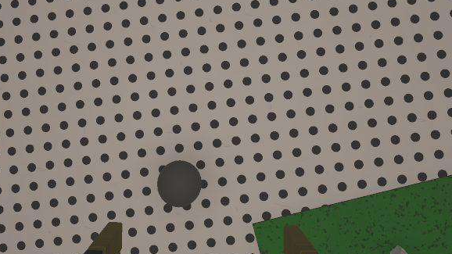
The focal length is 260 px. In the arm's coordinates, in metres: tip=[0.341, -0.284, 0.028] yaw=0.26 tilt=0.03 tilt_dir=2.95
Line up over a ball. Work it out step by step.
Ball: pixel (179, 184)
Where the gripper would land: (206, 175)
Error right in the image ≈ -0.023 m
Error up in the image ≈ 0.003 m
Image right, in the arm's axes = (cos(yaw), sin(yaw)) = (cos(0.26), sin(0.26)) = (0.966, 0.257)
Image up, in the arm's axes = (-sin(yaw), cos(yaw)) = (-0.257, 0.966)
Move = error right × image right + error up × image up = -0.023 × (0.966, 0.257) + 0.003 × (-0.257, 0.966) = (-0.023, -0.003) m
New position = tip + move = (0.341, -0.284) + (-0.023, -0.003) = (0.318, -0.287) m
Distance to move = √((-0.023)² + (-0.003)²) = 0.023 m
Lined up before the move (within 0.02 m)? 0.023 ≥ 0.02, so no
